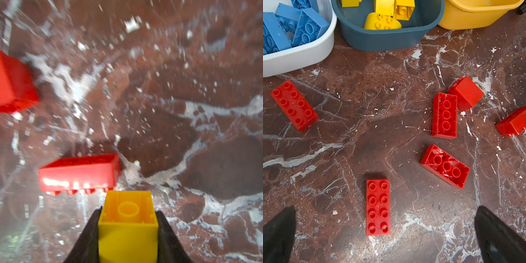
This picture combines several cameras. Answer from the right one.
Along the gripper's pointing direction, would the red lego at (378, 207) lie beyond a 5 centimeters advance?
Yes
